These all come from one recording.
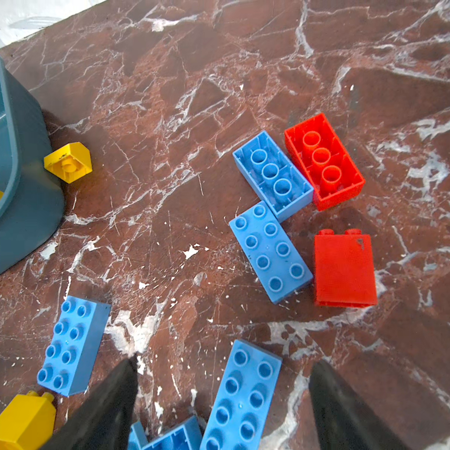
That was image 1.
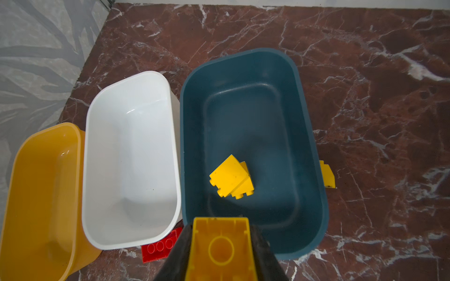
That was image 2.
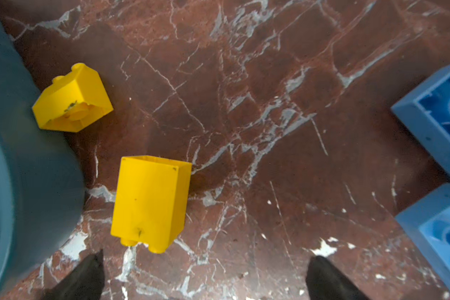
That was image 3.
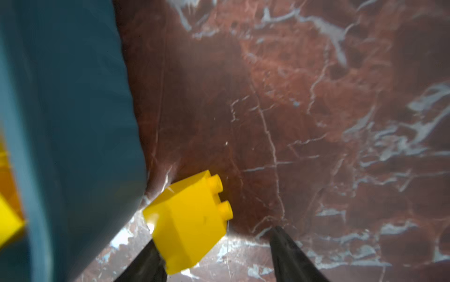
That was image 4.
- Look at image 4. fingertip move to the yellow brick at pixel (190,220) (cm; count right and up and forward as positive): (-1.3, 2.3, -1.0)
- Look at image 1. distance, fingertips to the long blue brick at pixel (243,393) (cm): 7.6
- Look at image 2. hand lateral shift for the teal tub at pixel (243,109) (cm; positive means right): 4.6
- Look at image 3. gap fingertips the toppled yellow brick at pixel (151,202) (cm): 4.2
